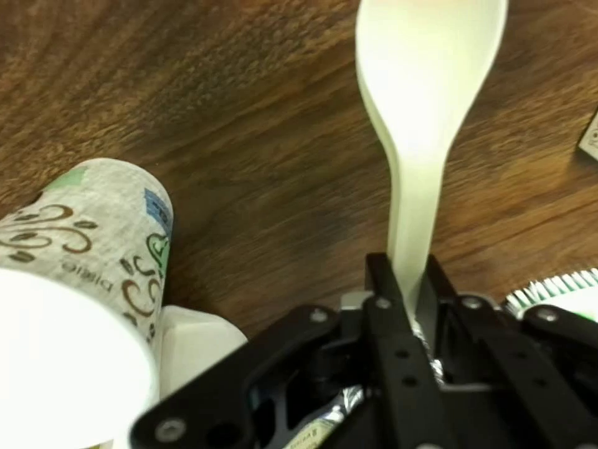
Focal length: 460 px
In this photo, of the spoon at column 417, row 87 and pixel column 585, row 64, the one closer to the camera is the spoon at column 417, row 87.
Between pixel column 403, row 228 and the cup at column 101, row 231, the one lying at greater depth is the cup at column 101, row 231.
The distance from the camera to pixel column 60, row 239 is 16.4 centimeters.
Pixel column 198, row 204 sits 26.1 centimeters from the camera.
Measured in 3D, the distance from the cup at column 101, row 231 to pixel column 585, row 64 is 23.9 centimeters.
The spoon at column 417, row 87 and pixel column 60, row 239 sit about 13.0 centimeters from each other.
